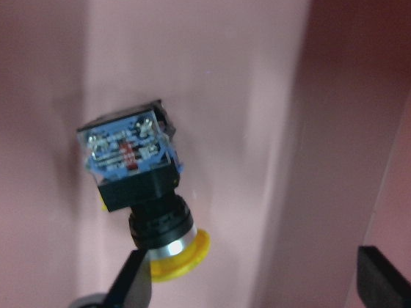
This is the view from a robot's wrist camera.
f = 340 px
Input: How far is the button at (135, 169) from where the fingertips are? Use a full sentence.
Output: The button at (135, 169) lies roughly 6.8 centimeters from the fingertips.
